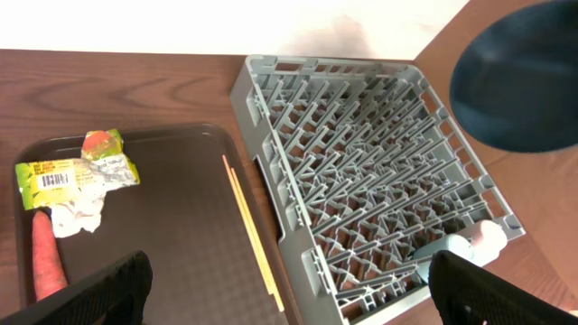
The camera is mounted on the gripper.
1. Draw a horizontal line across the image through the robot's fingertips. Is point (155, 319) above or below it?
below
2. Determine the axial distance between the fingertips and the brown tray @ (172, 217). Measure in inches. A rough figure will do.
11 in
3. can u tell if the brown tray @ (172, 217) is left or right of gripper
left
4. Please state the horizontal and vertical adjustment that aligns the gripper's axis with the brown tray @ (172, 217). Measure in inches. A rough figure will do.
left 7 in and down 7 in
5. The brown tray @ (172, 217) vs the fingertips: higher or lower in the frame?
higher
